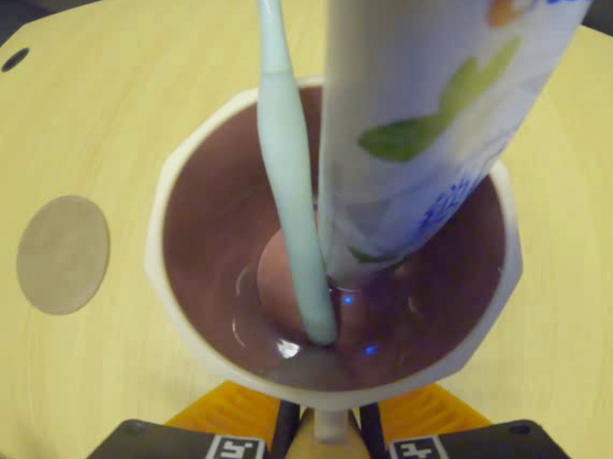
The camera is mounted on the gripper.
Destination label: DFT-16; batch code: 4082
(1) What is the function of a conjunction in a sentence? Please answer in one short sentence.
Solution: A conjunction joins words, phrases or clauses together.
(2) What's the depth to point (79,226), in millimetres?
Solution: About 185mm
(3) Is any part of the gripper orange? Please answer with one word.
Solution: Yes
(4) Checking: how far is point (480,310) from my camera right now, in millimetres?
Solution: About 67mm
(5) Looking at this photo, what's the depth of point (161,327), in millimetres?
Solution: About 162mm
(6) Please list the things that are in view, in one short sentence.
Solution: A cup, a pale blue-green toothbrush-like stick, a white tube with green leaf designs, a flat round disc, a gripper and a table are in view.
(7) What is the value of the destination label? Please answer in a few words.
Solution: DFT-16
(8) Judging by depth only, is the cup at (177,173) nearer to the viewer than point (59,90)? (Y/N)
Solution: Y
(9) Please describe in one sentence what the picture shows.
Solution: The picture shows a gripper at a cup on a light wooden-looking surface, with a slender pale stick and a printed white tube standing inside the cup.
